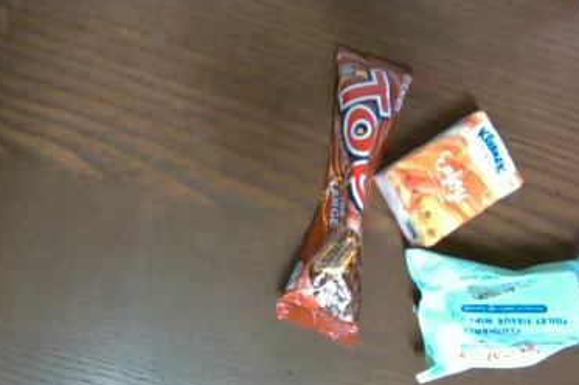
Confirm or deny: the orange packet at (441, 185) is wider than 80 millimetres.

No.

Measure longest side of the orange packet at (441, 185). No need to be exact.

The actual length of the orange packet at (441, 185) is close to 76 millimetres.

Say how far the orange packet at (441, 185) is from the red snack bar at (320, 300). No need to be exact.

The orange packet at (441, 185) and the red snack bar at (320, 300) are 99 millimetres apart.

